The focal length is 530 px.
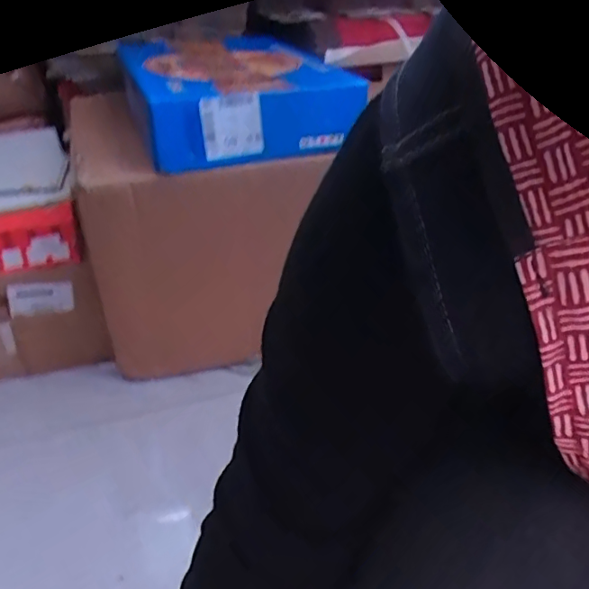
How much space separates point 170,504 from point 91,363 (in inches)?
12.69

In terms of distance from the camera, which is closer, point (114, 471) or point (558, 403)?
point (558, 403)

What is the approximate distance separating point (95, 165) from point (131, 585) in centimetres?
55.3

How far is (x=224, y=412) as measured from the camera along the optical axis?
0.854m

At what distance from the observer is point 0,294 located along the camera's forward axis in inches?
30.93

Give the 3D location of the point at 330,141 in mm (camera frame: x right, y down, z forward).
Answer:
(52, -222, 771)

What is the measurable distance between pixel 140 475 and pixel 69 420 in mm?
145

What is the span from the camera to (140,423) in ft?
2.743

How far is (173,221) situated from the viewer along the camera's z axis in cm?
73.2

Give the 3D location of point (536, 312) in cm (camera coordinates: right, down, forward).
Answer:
(7.7, 0.6, 16.9)

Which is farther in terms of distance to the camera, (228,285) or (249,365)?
(249,365)

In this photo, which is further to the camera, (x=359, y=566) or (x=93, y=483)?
(x=93, y=483)

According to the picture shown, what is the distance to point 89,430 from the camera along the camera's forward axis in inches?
31.88

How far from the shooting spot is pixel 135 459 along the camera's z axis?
0.787m

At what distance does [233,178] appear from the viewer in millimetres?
737

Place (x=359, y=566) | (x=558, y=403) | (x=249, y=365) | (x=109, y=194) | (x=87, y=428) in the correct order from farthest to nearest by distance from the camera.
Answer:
(x=249, y=365) → (x=87, y=428) → (x=109, y=194) → (x=359, y=566) → (x=558, y=403)

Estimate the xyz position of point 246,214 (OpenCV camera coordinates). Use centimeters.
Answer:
(-7.1, -11.7, 77.7)

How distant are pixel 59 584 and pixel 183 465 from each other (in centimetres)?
20.9

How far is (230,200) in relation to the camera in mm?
750

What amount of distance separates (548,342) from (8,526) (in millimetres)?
746

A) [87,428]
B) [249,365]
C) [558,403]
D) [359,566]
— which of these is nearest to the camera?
[558,403]

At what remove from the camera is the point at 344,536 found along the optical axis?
0.820 feet

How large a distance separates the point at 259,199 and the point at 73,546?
52.7 cm
